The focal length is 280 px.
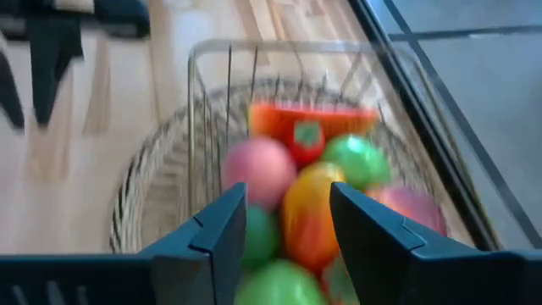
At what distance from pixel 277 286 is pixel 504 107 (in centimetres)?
204.4

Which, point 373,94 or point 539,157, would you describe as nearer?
point 373,94

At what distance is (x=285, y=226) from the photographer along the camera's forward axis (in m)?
0.234

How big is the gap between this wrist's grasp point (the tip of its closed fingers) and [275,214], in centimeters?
14.2

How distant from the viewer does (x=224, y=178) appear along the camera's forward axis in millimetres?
261

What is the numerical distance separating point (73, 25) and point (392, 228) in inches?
10.24

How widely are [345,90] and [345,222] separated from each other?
0.348 meters

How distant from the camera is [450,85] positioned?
1657 mm

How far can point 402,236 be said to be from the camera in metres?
0.064

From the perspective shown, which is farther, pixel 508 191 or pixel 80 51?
pixel 508 191

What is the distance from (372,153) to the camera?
273mm

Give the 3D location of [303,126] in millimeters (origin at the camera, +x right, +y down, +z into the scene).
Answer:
(33, -27, 277)

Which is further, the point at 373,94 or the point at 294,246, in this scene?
the point at 373,94

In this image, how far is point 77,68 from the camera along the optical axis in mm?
358

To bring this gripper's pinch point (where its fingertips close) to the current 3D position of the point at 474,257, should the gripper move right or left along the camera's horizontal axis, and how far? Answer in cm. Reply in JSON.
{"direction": "right", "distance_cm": 2.1}

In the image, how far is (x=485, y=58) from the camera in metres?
1.811

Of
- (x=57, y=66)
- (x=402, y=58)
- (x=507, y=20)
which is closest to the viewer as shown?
(x=57, y=66)

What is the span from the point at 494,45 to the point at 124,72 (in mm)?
2401

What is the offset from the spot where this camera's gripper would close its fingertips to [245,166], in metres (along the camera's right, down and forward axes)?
(-0.034, -0.007, 0.138)

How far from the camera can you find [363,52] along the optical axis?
0.445 m

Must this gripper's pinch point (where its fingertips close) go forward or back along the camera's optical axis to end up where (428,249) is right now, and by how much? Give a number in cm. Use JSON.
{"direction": "back", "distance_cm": 5.1}

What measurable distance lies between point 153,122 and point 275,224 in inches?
8.15

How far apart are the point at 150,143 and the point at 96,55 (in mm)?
160

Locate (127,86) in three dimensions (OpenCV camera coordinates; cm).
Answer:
(-18.8, -8.7, 35.7)

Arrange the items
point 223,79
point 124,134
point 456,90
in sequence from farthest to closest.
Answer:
1. point 456,90
2. point 223,79
3. point 124,134

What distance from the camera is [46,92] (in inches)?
8.10

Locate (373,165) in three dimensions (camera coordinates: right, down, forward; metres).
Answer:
(0.100, 0.012, 0.268)
